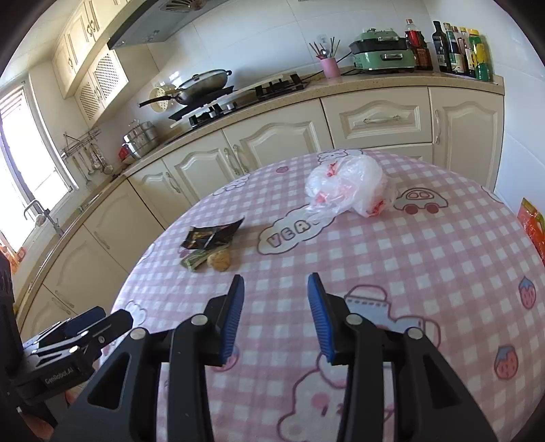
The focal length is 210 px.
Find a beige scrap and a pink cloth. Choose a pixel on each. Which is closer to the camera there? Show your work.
Beige scrap: at (220, 260), depth ≈ 23.1 cm
Pink cloth: at (447, 263), depth ≈ 13.5 cm
Comparison: 13.5 < 23.1
Closer to the camera: pink cloth
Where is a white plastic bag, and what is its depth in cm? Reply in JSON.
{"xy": [354, 183], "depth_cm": 19.1}
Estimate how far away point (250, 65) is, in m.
0.998
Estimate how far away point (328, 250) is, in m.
0.202
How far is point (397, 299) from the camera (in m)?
0.138
